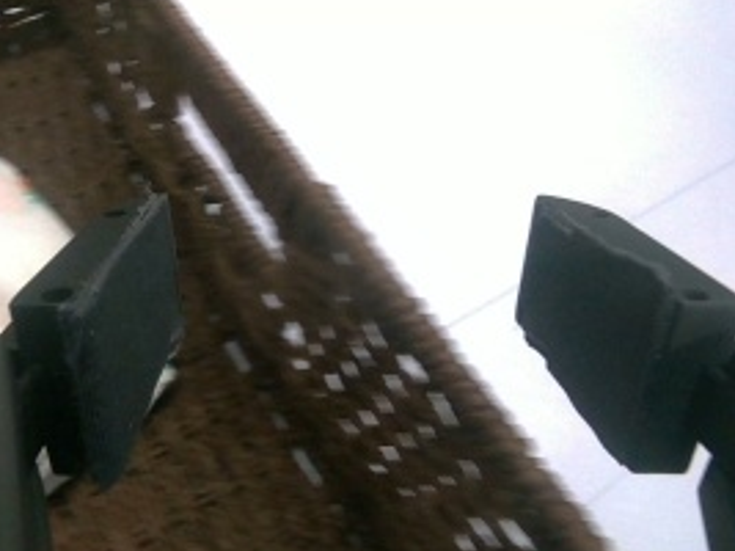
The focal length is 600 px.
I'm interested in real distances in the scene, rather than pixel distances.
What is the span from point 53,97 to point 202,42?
155 millimetres

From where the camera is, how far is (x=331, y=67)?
351 mm

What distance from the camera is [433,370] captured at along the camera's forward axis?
0.449 feet

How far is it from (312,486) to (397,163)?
17.5 cm

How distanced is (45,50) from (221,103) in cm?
19.4

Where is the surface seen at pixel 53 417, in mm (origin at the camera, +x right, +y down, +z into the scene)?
(-42, 19, 75)

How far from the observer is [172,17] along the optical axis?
7.19 inches

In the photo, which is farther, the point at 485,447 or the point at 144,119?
the point at 144,119

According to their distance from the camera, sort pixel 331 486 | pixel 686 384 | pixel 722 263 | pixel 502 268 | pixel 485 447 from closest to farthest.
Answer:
pixel 686 384, pixel 485 447, pixel 331 486, pixel 502 268, pixel 722 263

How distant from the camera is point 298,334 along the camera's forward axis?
18.9 centimetres

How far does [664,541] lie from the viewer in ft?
0.812

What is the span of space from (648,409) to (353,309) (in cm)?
8.3

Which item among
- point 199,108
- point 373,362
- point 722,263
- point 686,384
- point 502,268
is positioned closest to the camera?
point 686,384

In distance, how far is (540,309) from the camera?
11.0 centimetres

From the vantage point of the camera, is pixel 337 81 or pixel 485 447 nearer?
pixel 485 447

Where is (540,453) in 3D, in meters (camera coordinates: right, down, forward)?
(0.072, 0.074, 0.255)

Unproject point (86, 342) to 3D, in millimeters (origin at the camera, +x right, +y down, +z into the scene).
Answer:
(-36, 9, 74)

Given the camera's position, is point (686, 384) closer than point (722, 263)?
Yes

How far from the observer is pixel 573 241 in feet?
0.331

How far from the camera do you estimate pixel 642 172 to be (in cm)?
36.1

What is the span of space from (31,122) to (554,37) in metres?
0.326

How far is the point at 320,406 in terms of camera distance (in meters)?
0.197

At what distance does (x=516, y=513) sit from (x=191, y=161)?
0.518ft
